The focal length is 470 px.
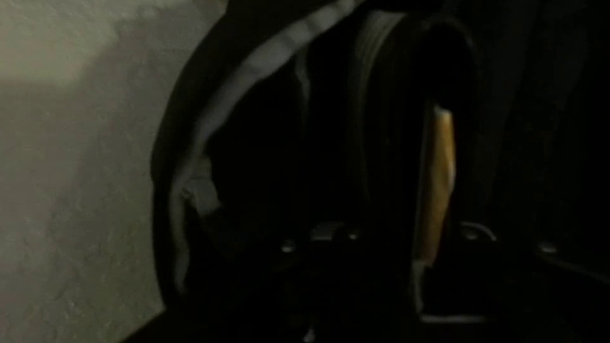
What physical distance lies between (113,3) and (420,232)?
0.308 meters

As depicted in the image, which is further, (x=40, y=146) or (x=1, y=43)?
(x=1, y=43)

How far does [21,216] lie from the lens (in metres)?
0.200

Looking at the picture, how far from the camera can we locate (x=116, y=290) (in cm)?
20.3

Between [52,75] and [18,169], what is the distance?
7.6cm

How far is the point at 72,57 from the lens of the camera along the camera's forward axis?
0.930 feet

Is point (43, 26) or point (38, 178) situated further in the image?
point (43, 26)

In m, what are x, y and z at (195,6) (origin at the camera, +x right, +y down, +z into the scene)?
(-0.096, -0.145, 0.408)

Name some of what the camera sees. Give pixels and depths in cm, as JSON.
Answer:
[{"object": "wallet", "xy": [439, 179], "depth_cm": 12.8}]

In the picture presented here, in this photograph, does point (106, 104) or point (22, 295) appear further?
point (106, 104)

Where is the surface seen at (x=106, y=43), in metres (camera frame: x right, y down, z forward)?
(-0.132, -0.085, 0.311)

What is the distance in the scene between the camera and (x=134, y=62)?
0.315 metres

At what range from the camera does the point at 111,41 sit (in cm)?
31.5

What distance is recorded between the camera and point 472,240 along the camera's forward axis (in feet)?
0.409

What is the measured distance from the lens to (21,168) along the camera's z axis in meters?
0.214

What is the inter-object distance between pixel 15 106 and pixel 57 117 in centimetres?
1.9

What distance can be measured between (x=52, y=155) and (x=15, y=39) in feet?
0.288

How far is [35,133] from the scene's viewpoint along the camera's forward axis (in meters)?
0.232
